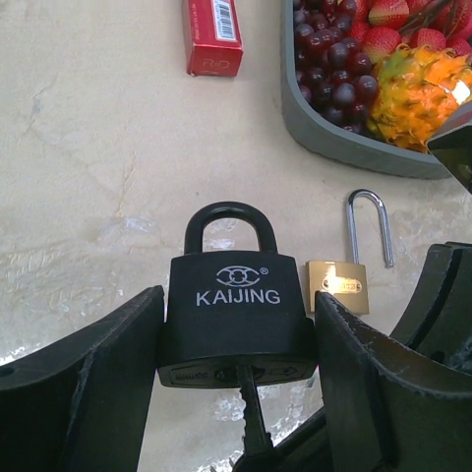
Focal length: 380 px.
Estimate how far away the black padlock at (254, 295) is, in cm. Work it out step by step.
Actual size ≈ 5.0 cm
Edges: (169, 295), (301, 295)
Apparent size = 301 − 169 = 132 px
Distance from the camera = focal length × actual size / apparent size = 380 × 5.0 / 132 = 14.4 cm
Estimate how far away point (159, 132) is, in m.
0.35
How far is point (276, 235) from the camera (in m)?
0.35
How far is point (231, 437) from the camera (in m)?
0.29
